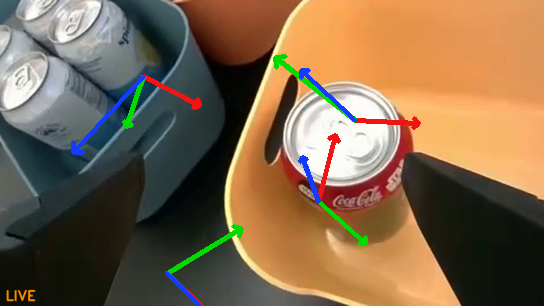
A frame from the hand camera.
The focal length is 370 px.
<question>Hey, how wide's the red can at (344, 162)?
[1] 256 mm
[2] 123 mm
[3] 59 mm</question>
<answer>3</answer>
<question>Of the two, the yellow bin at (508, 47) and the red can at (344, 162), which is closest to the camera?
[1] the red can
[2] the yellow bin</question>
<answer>1</answer>
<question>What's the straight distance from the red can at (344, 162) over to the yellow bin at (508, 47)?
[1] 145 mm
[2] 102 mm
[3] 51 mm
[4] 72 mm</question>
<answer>1</answer>
